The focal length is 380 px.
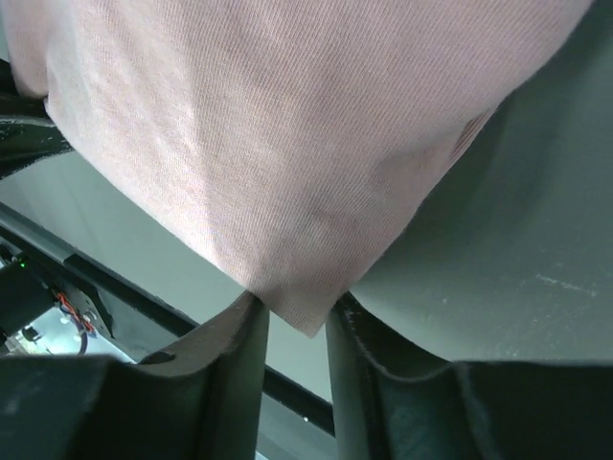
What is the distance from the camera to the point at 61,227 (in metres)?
0.31

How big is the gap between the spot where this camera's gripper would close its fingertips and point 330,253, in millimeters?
53

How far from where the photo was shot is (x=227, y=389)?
0.06 m

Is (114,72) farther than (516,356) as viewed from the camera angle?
No

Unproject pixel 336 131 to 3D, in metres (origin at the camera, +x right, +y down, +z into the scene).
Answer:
(0.006, -0.021, 0.078)

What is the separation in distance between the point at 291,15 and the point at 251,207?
0.148 feet

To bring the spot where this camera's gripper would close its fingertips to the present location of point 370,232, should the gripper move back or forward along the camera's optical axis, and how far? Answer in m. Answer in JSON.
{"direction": "back", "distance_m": 0.054}

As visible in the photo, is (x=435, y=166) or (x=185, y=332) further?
(x=185, y=332)

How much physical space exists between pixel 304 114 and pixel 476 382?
6.1 cm

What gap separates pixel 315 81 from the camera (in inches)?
2.89

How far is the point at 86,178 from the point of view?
0.743 ft

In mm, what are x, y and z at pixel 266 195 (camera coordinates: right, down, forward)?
(-10, -9, 93)

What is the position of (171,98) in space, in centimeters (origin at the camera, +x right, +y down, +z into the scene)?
(-3.1, -3.1, 8.7)

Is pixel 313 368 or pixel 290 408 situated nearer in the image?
pixel 313 368

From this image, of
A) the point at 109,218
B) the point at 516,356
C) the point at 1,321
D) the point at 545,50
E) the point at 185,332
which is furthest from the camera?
the point at 1,321

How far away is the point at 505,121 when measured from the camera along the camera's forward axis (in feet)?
0.28

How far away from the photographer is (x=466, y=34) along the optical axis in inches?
2.41

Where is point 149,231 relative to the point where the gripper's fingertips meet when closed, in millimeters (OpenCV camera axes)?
(-88, -21, 70)

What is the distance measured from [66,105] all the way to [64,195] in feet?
0.56

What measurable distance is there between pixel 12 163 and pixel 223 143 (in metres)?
0.12

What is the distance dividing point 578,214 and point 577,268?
0.02 metres

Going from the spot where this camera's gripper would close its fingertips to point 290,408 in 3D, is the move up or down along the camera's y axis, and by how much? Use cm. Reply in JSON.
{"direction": "down", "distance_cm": 9.9}

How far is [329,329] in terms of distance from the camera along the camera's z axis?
0.398 ft

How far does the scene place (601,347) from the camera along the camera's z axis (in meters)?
0.10

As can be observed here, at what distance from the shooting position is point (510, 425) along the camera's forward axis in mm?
30

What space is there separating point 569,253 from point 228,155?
0.294ft

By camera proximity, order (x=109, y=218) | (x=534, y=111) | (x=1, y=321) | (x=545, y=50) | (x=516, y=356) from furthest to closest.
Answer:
(x=1, y=321) > (x=109, y=218) > (x=516, y=356) > (x=534, y=111) > (x=545, y=50)
